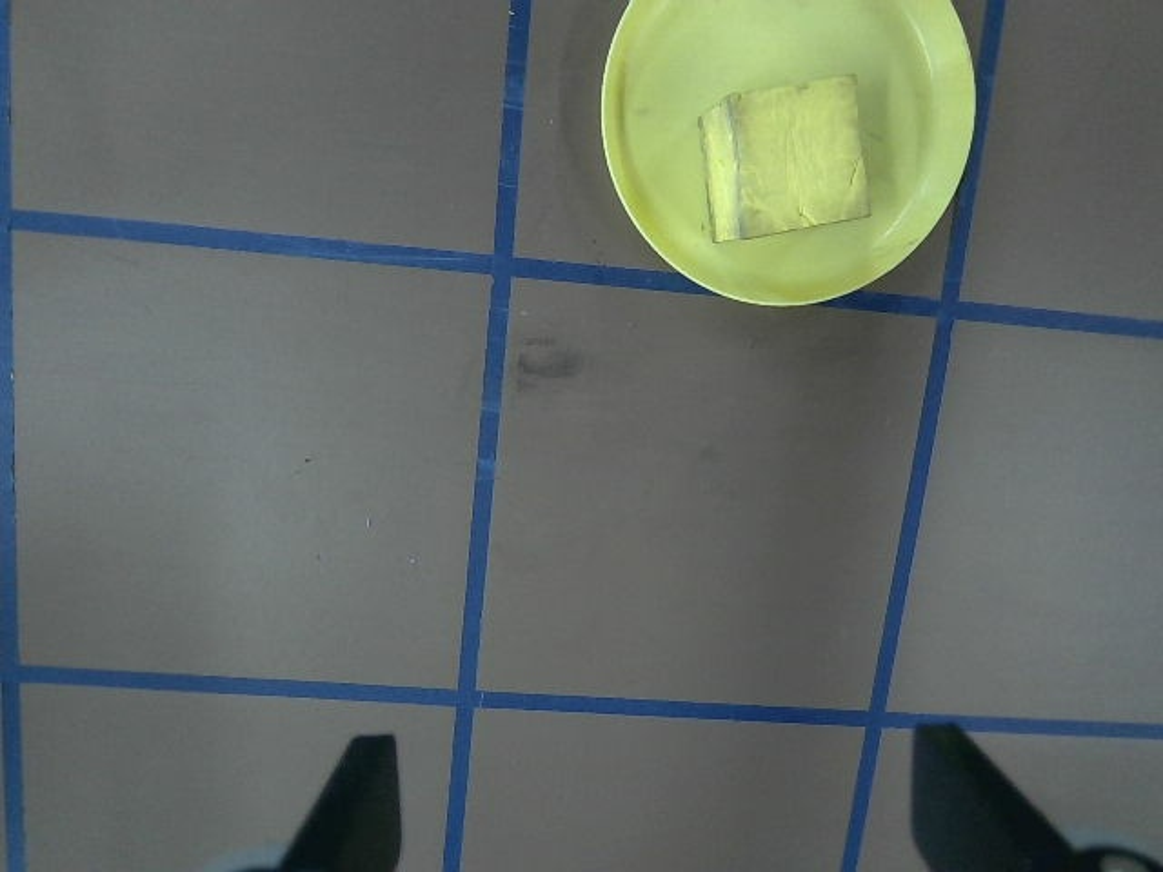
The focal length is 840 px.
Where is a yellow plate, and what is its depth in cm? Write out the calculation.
Pixel: (680, 53)
Edge pixels: (606, 152), (967, 152)
Size in the image = 967 - 606 = 361 px
Physical size ≈ 17.9 cm
Depth = focal length × physical size / size in the image = 840 × 17.9 / 361 = 41.7 cm
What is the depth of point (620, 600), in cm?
46.4
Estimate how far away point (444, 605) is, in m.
0.456
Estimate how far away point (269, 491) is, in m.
0.437
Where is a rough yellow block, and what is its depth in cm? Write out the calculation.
Pixel: (782, 146)
Edge pixels: (708, 167), (860, 150)
Size in the image = √((860 - 708)² + (167 - 150)²) = 153 px
Physical size ≈ 6.9 cm
Depth = focal length × physical size / size in the image = 840 × 6.9 / 153 = 37.9 cm
